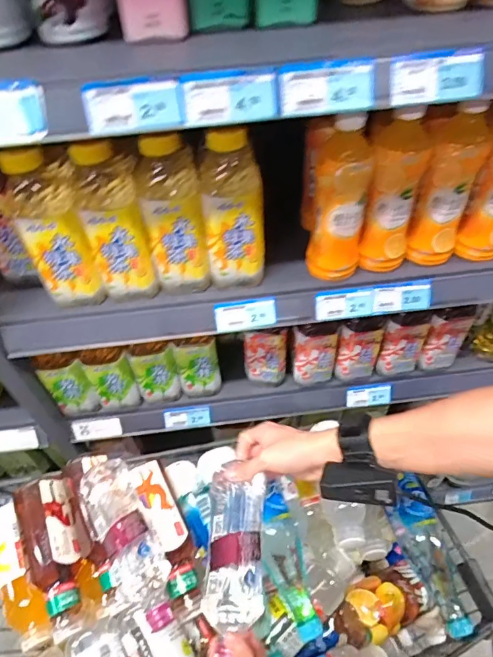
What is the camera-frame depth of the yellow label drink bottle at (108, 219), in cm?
52.5
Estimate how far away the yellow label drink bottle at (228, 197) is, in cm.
52.6
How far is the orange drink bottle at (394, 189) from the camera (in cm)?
53.1
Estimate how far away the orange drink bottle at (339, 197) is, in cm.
53.1
